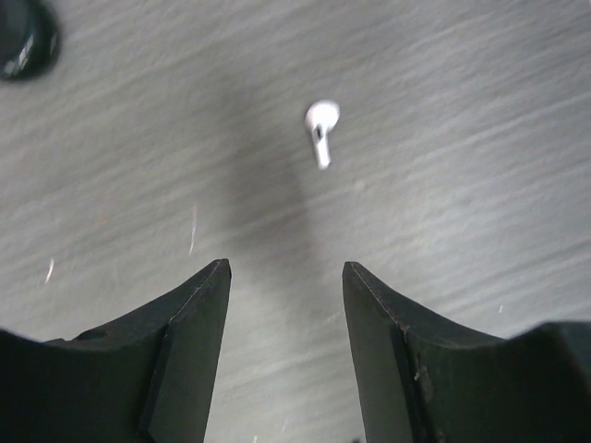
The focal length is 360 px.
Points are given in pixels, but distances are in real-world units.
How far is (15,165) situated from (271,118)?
0.479ft

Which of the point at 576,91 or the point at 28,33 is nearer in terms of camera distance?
the point at 28,33

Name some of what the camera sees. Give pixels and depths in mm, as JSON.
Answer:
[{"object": "white earbud", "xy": [320, 129], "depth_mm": 194}]

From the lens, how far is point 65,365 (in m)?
0.045

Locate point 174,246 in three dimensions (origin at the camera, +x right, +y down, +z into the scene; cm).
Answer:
(-6.7, 1.2, 21.0)

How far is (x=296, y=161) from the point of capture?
0.199 metres

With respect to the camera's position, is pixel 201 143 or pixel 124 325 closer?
pixel 124 325

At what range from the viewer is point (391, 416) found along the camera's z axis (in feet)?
0.259

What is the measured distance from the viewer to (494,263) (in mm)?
211

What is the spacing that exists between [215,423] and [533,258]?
222 millimetres

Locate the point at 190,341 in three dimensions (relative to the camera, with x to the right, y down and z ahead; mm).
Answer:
(-26, 31, 95)

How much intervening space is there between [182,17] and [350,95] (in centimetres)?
9.5

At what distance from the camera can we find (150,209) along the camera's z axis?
0.206m

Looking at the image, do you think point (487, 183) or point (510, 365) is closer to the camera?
point (510, 365)

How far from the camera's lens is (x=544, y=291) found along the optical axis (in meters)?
0.214

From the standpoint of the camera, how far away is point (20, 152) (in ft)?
0.654

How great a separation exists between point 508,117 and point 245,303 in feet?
0.590

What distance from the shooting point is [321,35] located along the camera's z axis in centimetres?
18.5
